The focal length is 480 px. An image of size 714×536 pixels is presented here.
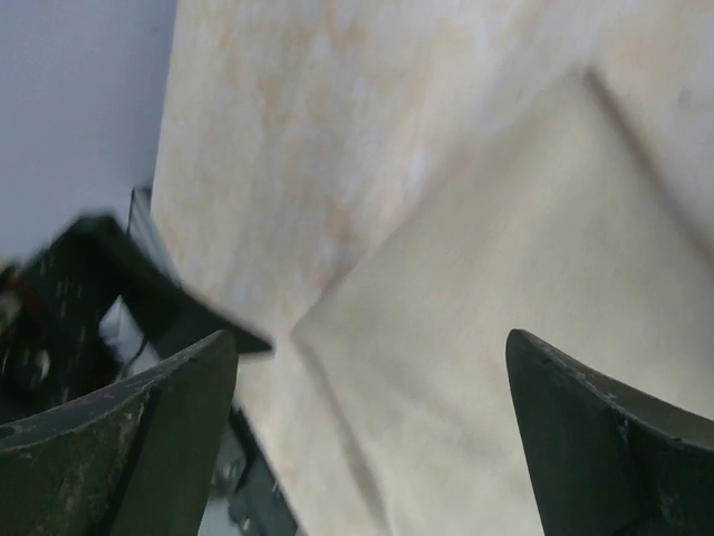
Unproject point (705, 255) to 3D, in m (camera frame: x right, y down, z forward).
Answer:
(0.116, -0.004, 0.153)

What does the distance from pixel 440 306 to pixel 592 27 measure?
14.1 cm

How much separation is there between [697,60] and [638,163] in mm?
36

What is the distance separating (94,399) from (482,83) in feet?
0.637

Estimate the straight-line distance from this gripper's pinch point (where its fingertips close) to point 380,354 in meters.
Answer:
0.147

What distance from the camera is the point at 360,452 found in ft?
1.056

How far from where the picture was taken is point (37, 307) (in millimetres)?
233

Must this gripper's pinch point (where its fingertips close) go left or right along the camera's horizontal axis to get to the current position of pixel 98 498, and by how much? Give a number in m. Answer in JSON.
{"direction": "left", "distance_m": 0.044}

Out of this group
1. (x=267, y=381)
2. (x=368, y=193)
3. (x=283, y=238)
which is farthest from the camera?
(x=267, y=381)

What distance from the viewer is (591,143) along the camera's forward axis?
0.178m

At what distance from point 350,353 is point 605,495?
0.792ft

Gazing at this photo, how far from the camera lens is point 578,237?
0.613ft

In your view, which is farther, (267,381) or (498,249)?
(267,381)

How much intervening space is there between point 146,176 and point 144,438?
2.105 ft

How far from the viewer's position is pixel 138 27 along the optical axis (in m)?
0.531

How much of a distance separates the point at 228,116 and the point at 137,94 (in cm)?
23.1

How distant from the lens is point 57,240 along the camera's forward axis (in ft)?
0.807

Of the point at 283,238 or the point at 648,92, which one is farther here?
the point at 283,238

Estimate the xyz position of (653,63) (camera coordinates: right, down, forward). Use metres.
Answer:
(0.102, -0.070, 0.159)

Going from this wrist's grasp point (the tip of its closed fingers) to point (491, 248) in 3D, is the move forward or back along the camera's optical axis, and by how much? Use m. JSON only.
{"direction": "forward", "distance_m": 0.072}

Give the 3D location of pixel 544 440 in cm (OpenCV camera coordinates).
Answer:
(4.5, 4.1, 11.1)

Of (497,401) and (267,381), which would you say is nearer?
(497,401)

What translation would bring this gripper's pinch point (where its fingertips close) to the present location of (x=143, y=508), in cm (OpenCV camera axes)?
(-4.4, 2.3, -5.9)

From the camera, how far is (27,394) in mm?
209

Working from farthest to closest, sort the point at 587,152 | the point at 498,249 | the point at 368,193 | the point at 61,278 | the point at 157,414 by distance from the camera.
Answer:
the point at 368,193 → the point at 61,278 → the point at 498,249 → the point at 587,152 → the point at 157,414

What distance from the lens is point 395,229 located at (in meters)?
0.271

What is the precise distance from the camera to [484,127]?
21.6cm
